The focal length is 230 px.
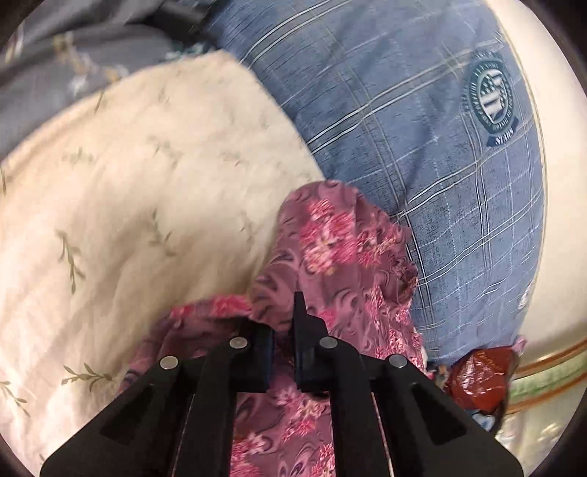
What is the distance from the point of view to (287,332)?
105 millimetres

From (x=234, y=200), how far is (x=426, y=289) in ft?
1.069

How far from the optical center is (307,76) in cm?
18.9

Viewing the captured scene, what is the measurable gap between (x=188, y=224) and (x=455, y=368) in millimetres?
757

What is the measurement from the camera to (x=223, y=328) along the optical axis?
0.327ft

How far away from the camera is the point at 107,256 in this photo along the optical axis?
8.7cm

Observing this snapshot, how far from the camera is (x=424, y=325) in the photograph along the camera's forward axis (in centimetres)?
35.3

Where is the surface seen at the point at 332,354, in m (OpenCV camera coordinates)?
(0.016, 0.041, 0.075)

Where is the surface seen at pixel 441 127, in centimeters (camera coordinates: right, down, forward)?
(18.3, -13.8, 19.6)

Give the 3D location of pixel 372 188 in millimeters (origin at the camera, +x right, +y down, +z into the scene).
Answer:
(99, -65, 249)

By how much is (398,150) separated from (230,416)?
0.893 ft

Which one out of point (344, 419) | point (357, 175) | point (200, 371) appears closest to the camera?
point (344, 419)

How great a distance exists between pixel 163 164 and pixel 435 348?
0.559 meters

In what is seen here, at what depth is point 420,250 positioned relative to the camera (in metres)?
0.281

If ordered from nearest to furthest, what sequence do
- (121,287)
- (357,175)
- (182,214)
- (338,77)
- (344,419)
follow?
(344,419) < (121,287) < (182,214) < (338,77) < (357,175)

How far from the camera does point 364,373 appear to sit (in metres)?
0.063

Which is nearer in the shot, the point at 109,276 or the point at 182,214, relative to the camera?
the point at 109,276

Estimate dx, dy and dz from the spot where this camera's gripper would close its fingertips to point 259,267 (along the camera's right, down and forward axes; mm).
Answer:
(-20, -18, 25)

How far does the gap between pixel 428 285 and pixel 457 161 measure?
7.82 inches

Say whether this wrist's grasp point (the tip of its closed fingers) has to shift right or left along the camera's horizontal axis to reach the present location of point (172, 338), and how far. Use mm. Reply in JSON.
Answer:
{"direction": "left", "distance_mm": 54}

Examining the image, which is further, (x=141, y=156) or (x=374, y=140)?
(x=374, y=140)

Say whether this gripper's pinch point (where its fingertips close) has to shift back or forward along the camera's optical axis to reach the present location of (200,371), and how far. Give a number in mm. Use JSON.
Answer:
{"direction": "back", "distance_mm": 62}

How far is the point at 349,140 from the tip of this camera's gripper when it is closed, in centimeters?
18.7

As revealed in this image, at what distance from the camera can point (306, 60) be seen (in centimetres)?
17.8

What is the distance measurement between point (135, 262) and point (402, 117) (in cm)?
27.6

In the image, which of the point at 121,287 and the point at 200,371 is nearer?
the point at 200,371

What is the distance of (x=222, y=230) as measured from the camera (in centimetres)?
14.2
